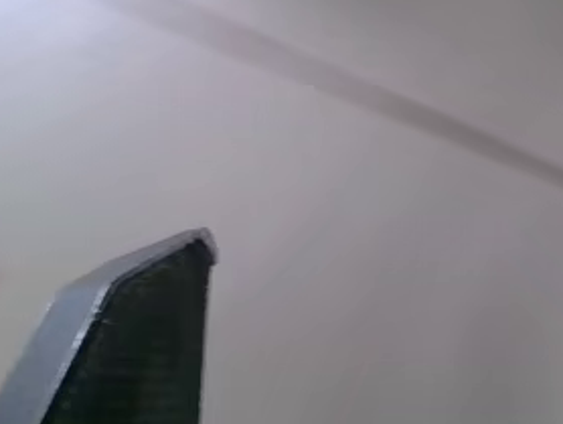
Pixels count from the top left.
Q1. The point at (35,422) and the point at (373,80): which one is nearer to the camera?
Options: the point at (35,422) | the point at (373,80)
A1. the point at (35,422)

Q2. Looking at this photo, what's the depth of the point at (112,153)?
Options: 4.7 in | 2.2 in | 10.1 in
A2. 10.1 in

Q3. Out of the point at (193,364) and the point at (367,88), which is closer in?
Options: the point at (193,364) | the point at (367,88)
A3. the point at (193,364)

